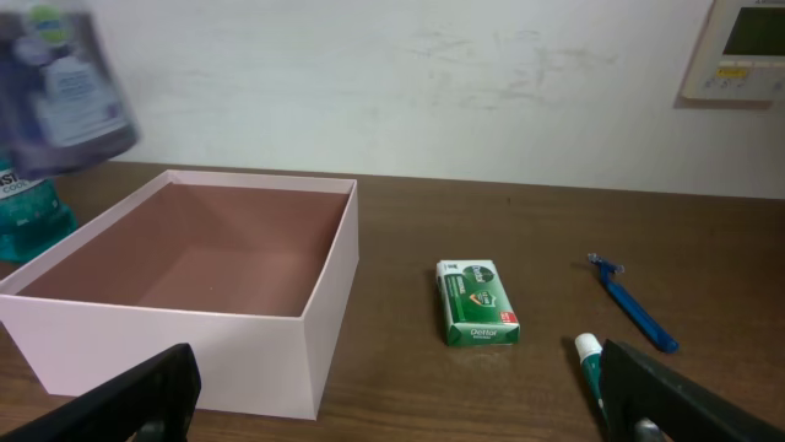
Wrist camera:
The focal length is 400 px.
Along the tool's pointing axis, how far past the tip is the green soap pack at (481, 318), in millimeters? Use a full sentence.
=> The green soap pack at (481, 318) lies ahead of the gripper tips, along the gripper axis, by 183 millimeters.
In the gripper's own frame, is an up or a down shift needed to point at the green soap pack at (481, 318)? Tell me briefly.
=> Go down.
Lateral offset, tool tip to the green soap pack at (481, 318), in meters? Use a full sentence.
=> The off-center distance of the green soap pack at (481, 318) from the gripper centerline is 0.07 meters to the right.
